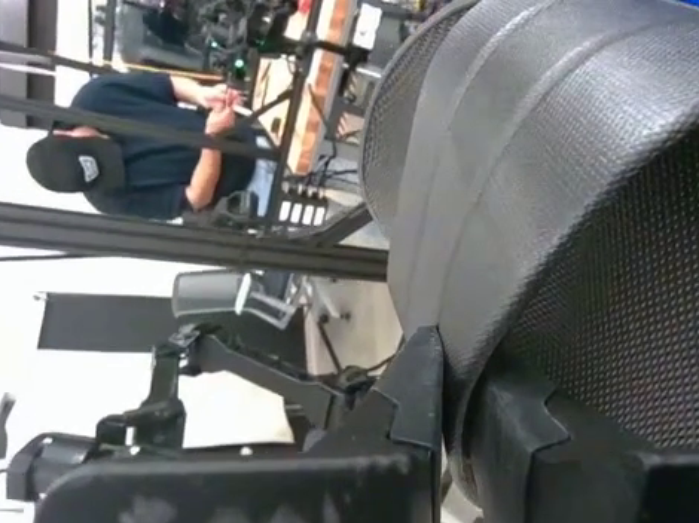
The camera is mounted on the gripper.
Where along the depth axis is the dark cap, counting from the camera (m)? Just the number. 1.50
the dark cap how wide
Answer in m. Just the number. 0.17
